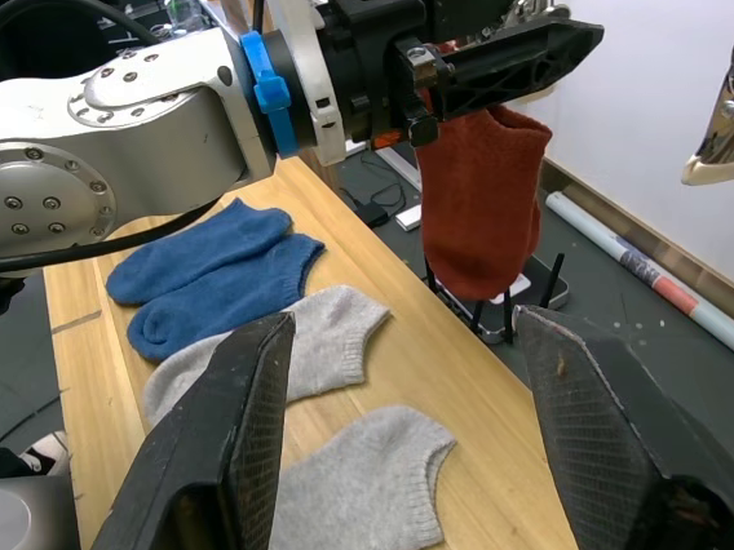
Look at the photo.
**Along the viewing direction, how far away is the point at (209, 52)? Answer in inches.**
It's 7 inches away.

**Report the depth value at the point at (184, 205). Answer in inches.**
Around 8 inches.

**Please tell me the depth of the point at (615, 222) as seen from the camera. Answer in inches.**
Looks like 48 inches.

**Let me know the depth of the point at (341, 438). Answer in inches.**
Around 14 inches.

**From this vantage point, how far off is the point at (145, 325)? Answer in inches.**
Somewhere near 18 inches.

